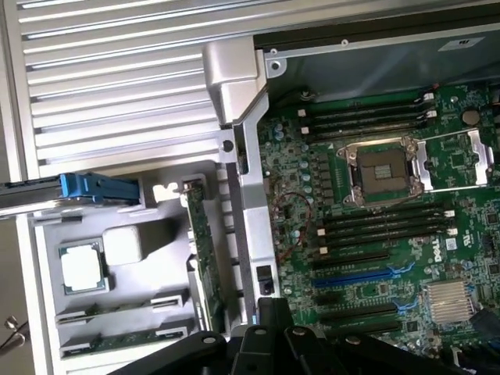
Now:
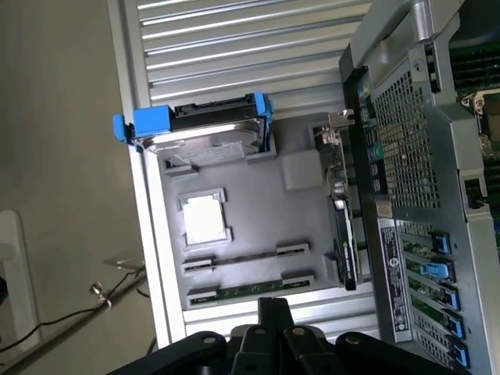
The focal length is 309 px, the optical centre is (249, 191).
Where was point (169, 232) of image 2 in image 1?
[51, 281]
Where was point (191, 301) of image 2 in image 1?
[65, 353]
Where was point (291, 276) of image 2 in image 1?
[166, 327]
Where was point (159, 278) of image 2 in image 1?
[42, 327]
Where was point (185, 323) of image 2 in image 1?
[67, 371]
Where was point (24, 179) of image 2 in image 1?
out of view
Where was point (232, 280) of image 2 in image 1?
[113, 328]
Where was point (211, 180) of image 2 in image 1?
[92, 229]
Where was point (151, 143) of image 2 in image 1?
out of view
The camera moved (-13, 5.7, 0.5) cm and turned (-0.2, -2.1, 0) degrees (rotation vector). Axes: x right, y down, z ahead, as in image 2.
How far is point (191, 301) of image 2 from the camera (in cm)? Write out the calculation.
In image 1: (65, 353)
Lens distortion: small
Corrected for the turn = (65, 353) rotated by (0.2, 2.1, 0) degrees = (80, 348)
Shift in x = 80 - 191 = -111 px
Pixels from centre = 80 - 249 = -169 px
Depth = (focal length × move right - pixels from centre × move ahead) / shift = (309 × (-13) - (-169) × 0.5) / (-111) = (-4017 - (-84.5)) / (-111) = -3932.5 / (-111) = 35.4 cm
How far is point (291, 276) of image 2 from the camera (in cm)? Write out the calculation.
In image 1: (166, 327)
Lens distortion: small
Corrected for the turn = (166, 327) rotated by (0.2, 2.1, 0) degrees = (178, 324)
Shift in x = 178 - 291 = -113 px
Pixels from centre = 178 - 249 = -71 px
Depth = (focal length × move right - pixels from centre × move ahead) / shift = (309 × (-13) - (-71) × 0.5) / (-113) = (-4017 - (-35.5)) / (-113) = -3981.5 / (-113) = 35.2 cm
